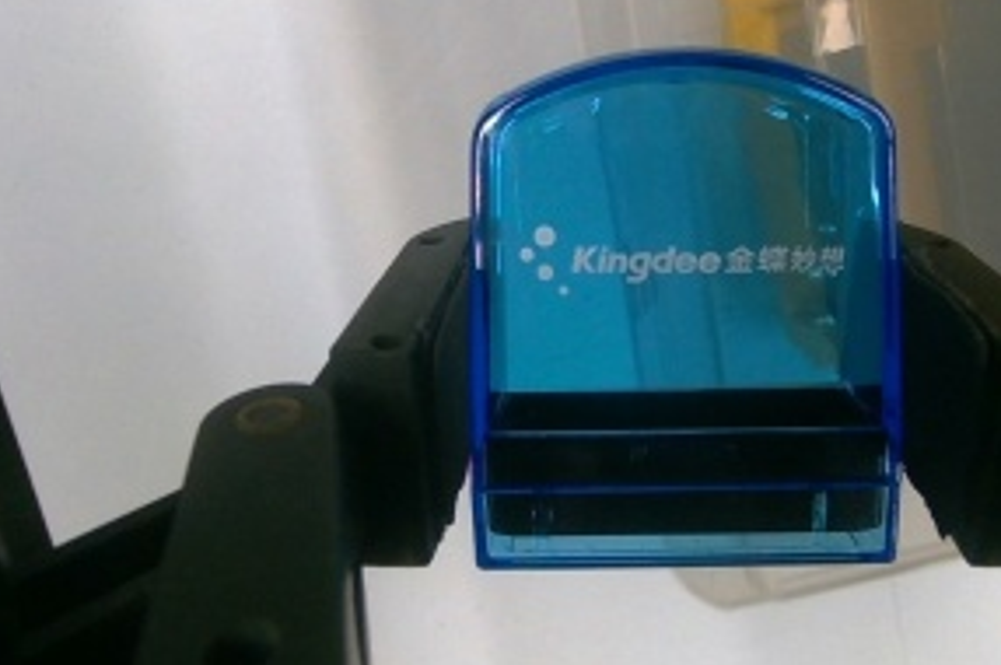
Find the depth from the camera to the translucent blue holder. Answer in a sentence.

The estimated depth of the translucent blue holder from the camera is 8.5 cm.

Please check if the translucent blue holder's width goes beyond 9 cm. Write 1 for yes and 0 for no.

0

